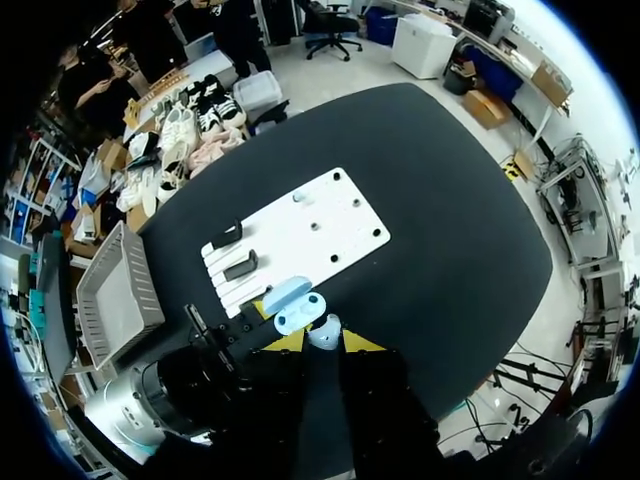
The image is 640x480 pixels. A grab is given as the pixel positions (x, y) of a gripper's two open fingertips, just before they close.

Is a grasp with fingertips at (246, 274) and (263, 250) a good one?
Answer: No

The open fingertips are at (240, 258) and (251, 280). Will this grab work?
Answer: Yes

